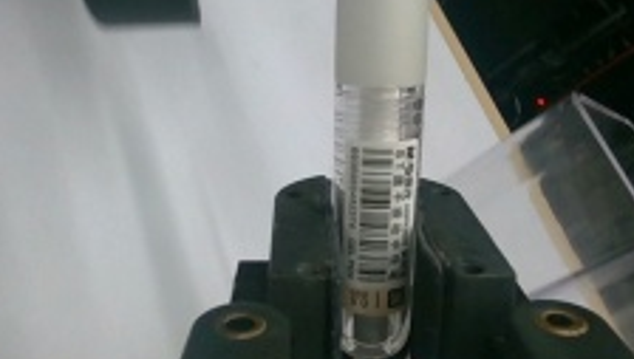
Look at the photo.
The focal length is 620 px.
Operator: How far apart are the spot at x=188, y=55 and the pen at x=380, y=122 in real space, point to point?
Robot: 160 millimetres
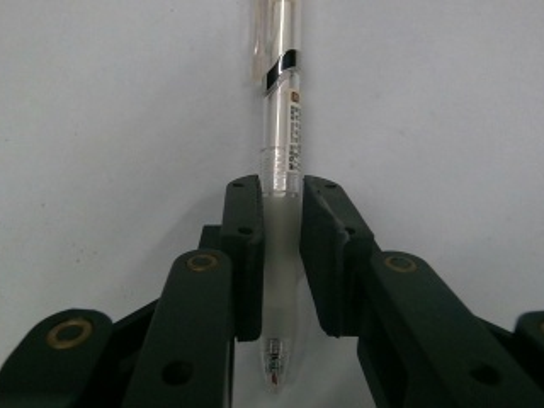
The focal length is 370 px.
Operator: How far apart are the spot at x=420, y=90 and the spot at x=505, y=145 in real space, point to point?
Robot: 30 millimetres
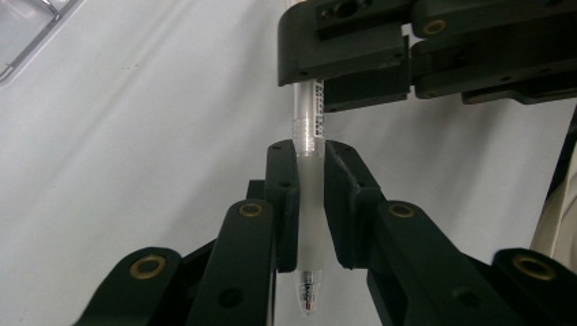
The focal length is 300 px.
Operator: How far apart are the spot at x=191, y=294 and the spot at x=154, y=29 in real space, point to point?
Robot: 131 millimetres
